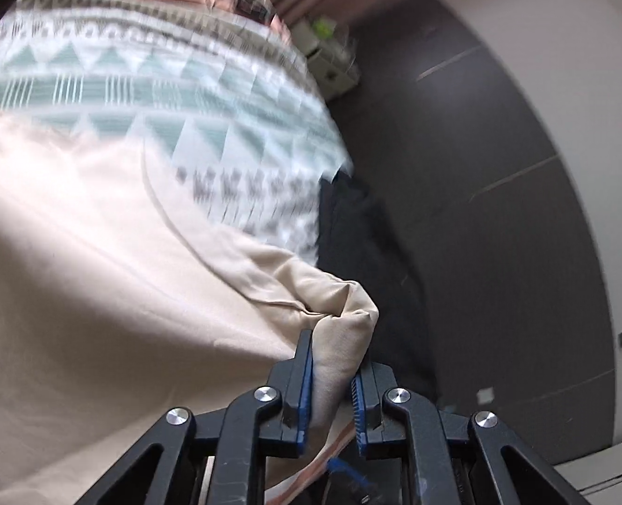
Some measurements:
Report the depth value at the surface at 225,421. Answer: 2.6 inches
Could you estimate how much farther the surface at 468,405 is from the camera than the surface at 131,131? Answer: 36.8 inches
the depth at the surface at 225,415? Answer: 2.7 inches
